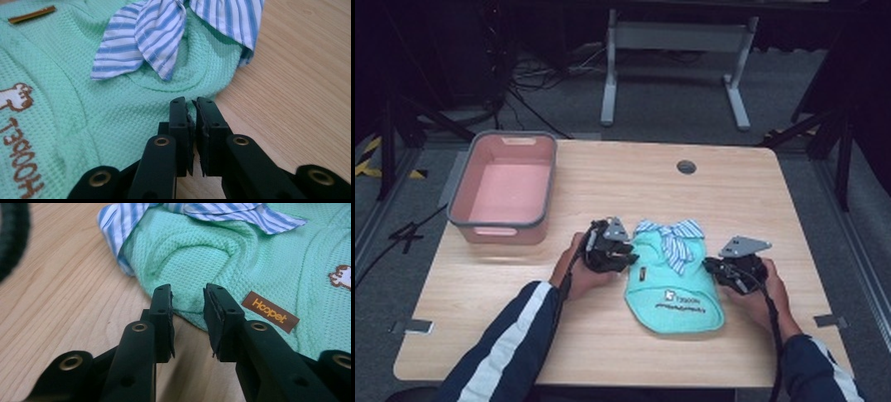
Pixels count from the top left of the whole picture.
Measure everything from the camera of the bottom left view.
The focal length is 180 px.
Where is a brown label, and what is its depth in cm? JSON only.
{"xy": [270, 312], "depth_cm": 10.5}
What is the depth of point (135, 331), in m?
0.07
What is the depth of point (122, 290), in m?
0.12
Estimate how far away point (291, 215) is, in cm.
14.7
